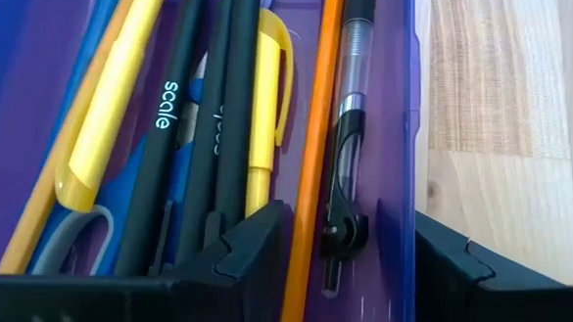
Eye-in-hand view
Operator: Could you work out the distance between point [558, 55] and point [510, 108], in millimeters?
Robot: ~30 mm
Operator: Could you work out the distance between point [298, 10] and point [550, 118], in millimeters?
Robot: ~108 mm
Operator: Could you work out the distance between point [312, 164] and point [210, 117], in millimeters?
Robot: ~41 mm
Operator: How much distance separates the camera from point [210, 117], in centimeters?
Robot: ~11.6 cm
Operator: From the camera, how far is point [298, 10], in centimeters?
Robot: ~13.6 cm
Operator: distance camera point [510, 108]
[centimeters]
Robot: ~11.8 cm
